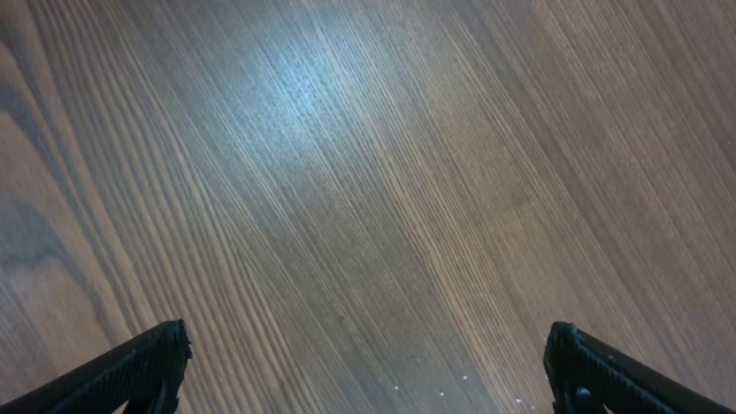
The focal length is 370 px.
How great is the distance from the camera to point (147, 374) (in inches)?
3.10

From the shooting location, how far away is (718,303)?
1.049 ft

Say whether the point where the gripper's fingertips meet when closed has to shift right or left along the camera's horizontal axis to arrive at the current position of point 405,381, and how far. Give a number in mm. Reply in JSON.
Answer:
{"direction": "right", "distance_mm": 30}

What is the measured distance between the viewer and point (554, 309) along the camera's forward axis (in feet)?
1.000

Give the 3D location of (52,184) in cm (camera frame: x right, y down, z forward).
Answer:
(-23.1, -1.7, 27.0)

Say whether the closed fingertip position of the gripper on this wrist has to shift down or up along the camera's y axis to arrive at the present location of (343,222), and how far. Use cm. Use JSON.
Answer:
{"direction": "up", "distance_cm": 2.2}

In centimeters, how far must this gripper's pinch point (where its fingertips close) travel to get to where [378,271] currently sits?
19.7

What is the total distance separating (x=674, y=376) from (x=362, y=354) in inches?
10.51

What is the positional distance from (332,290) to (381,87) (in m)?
0.163

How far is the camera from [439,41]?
0.304m

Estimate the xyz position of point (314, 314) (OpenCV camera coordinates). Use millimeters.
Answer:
(-41, 81, 285)

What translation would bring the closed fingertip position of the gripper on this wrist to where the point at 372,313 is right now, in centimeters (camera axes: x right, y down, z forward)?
(0.4, 4.8, 19.4)

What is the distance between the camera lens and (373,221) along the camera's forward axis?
0.292 m

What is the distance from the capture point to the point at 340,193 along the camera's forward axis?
11.43 inches

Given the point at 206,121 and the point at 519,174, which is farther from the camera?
the point at 519,174

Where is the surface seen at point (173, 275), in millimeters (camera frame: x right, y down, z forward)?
(-145, 50, 276)

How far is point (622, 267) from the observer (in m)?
0.312

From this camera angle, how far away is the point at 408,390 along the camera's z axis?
0.290 meters

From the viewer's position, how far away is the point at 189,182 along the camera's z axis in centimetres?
27.9

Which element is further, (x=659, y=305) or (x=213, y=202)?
(x=659, y=305)

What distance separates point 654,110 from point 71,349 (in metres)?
0.503

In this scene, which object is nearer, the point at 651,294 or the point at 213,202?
the point at 213,202

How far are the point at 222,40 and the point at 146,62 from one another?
2.31 inches

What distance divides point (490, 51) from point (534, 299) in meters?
0.208

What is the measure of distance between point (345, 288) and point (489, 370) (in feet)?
0.439
